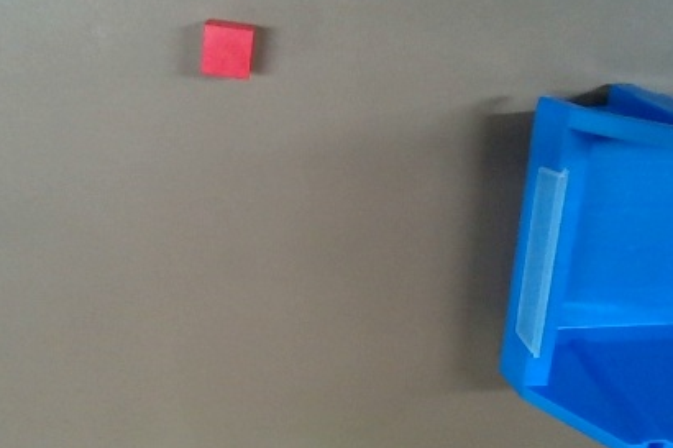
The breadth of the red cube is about 1.3 inches.
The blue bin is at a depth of 22.1 inches.
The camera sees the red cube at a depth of 17.2 inches.
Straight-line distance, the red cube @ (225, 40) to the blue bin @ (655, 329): 17.5 inches.
